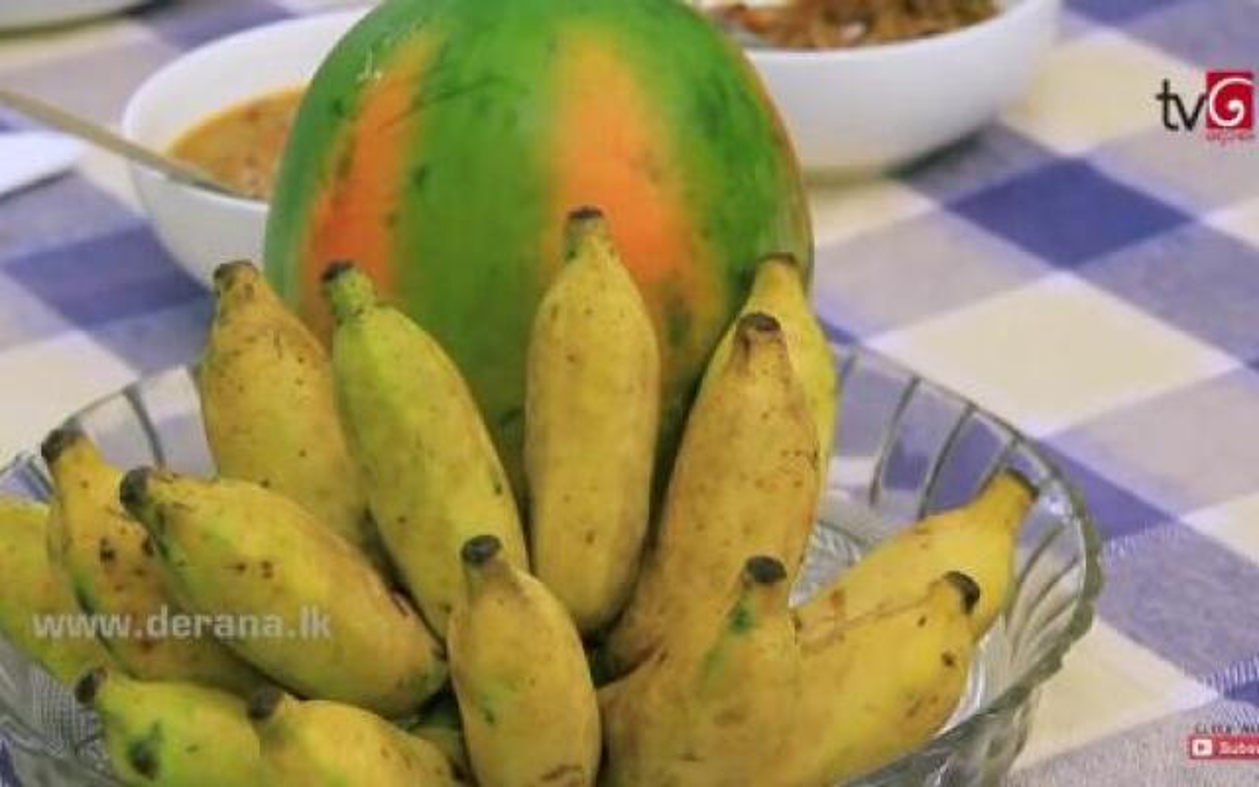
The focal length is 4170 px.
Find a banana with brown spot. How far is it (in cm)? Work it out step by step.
Pixel: (286, 591)
Opposite edges: (128, 473), (431, 693)
Span in pixels = √((431 − 128)² + (693 − 473)²) = 374 px
Physical span ≈ 8.5 cm
Distance from the camera = focal length × physical span / span in pixels = 4170 × 8.5 / 374 = 94.8 cm
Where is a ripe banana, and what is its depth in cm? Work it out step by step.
Pixel: (589, 425)
Opposite edges: (589, 630), (593, 209)
Span in pixels = √((593 − 589)² + (630 − 209)²) = 421 px
Physical span ≈ 10.0 cm
Distance from the camera = focal length × physical span / span in pixels = 4170 × 10.0 / 421 = 99.0 cm
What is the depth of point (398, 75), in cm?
105.0
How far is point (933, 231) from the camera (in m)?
1.463
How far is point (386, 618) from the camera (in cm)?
96.1
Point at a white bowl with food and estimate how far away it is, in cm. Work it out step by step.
Pixel: (225, 134)
Opposite edges: (168, 248), (280, 22)
Span in pixels = √((280 − 168)² + (248 − 22)²) = 252 px
Physical span ≈ 8.9 cm
Distance from the camera = focal length × physical span / span in pixels = 4170 × 8.9 / 252 = 147.3 cm
